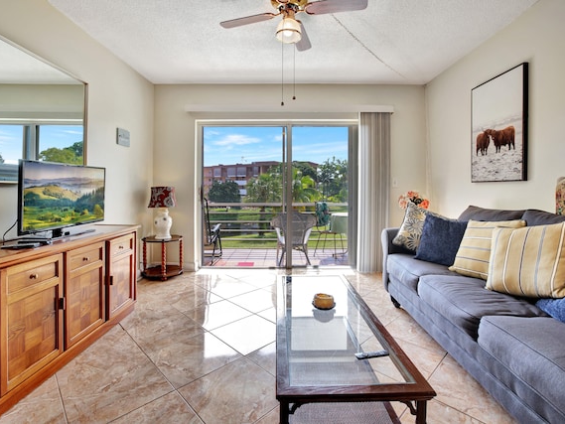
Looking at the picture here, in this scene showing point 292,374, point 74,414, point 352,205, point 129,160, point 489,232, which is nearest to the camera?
point 292,374

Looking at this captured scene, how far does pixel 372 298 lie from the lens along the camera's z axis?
3116 millimetres

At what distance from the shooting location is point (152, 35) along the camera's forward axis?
2856 millimetres

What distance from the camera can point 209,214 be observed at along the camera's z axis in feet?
14.2

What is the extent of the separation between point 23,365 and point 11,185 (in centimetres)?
113

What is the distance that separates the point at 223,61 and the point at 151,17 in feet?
3.05

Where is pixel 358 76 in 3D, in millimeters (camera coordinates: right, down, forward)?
(942, -1660, 3791)

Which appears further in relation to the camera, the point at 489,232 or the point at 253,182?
the point at 253,182

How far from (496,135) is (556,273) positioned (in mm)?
1638

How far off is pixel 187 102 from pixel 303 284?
2.97m

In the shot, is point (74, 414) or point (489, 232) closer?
point (74, 414)

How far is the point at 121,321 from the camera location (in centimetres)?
259

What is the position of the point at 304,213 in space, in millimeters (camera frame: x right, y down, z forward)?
(300, 26, 4209)

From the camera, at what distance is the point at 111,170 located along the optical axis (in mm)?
3218

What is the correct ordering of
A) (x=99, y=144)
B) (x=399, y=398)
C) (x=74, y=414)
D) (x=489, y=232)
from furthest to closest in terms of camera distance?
1. (x=99, y=144)
2. (x=489, y=232)
3. (x=74, y=414)
4. (x=399, y=398)

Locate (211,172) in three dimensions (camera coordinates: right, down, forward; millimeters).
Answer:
(-964, -546, 4275)

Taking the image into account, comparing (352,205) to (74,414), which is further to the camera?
(352,205)

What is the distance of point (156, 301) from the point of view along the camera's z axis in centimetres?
305

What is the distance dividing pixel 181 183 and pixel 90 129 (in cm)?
141

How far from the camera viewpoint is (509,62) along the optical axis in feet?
8.65

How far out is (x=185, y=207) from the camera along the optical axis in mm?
4154

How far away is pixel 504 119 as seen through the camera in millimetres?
2679

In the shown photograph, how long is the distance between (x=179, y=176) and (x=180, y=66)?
4.41 feet
